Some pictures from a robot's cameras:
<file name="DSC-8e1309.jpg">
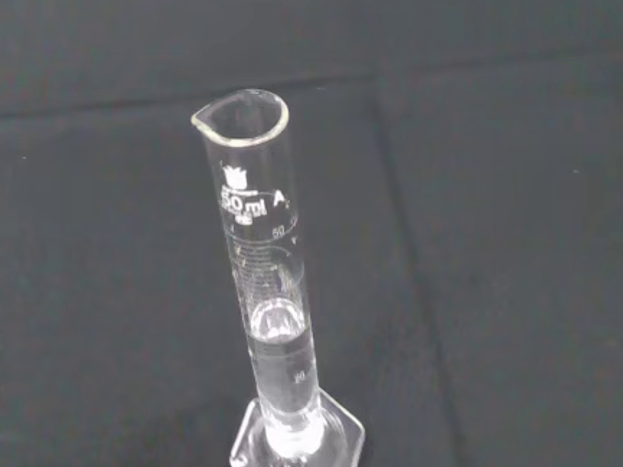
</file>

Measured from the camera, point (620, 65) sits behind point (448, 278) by 12 cm.
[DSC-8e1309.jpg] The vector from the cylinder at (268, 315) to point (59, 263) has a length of 22 cm.
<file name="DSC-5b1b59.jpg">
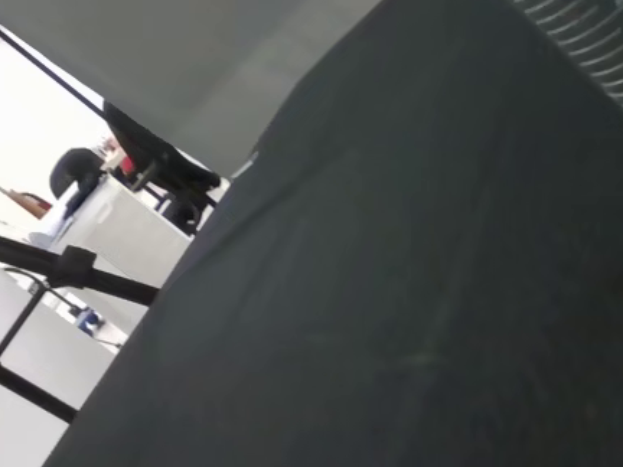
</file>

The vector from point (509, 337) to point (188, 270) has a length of 53 cm.
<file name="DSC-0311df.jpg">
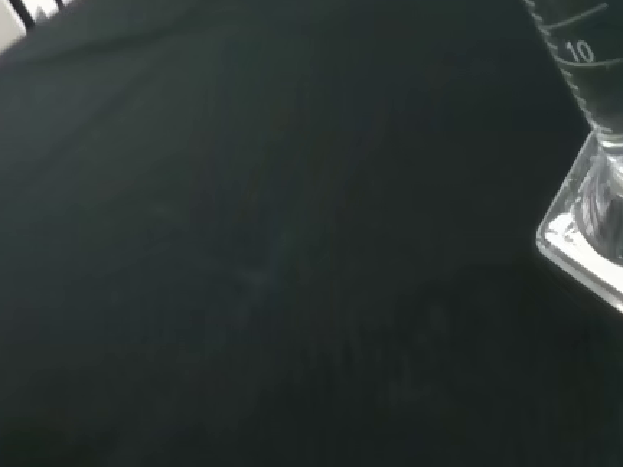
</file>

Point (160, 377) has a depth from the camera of 31 cm.
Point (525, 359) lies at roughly 25 cm from the camera.
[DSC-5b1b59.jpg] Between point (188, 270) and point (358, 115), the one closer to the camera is point (358, 115).
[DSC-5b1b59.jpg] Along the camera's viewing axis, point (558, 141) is 32 cm out.
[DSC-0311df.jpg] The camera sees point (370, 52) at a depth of 45 cm.
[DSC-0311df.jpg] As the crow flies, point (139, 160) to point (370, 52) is 13 cm.
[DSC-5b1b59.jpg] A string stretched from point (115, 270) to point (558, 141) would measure 256 cm.
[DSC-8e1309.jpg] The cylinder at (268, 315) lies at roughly 33 cm from the camera.
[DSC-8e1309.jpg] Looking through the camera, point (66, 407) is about 44 cm away.
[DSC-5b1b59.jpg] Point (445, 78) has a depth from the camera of 50 cm.
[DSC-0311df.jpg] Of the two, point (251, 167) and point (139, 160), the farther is point (139, 160).
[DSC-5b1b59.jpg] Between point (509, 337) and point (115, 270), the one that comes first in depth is point (509, 337).
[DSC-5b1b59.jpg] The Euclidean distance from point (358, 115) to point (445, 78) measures 12 cm.
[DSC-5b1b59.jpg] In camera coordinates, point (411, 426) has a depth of 27 cm.
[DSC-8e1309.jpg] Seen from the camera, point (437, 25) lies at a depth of 65 cm.
